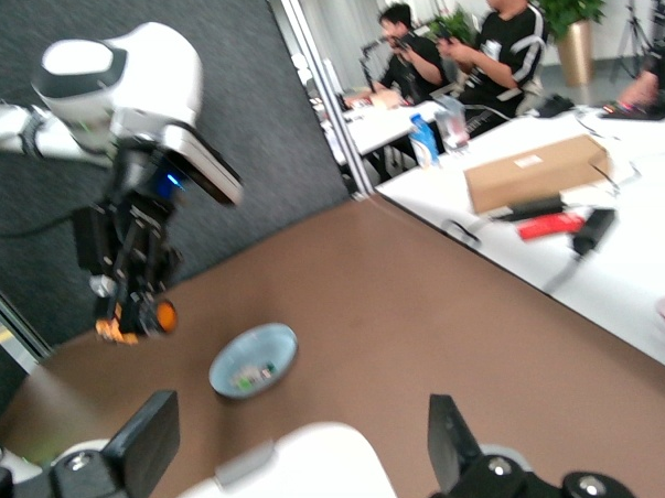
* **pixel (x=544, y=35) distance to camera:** 239.4 cm
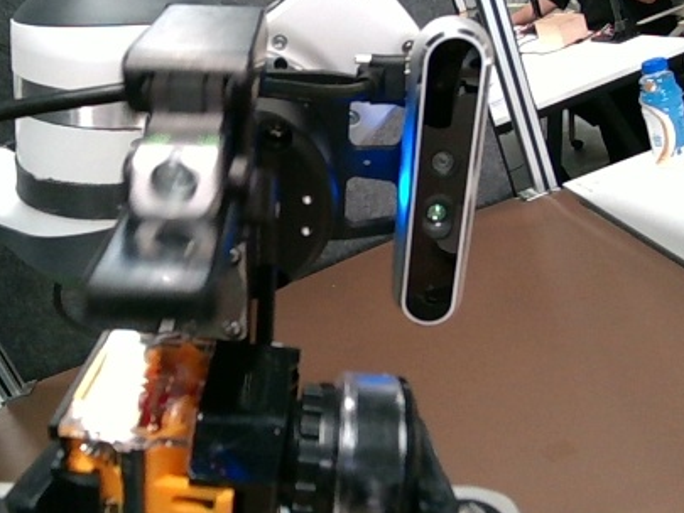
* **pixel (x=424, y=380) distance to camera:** 91.4 cm
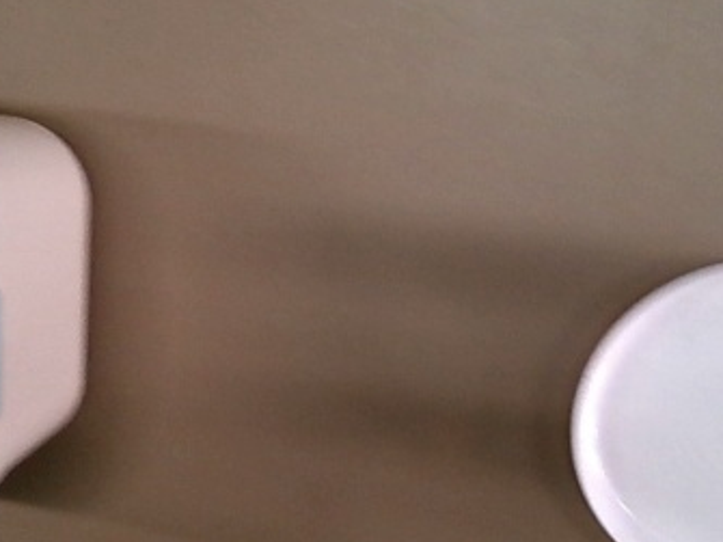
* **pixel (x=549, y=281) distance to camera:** 45.1 cm
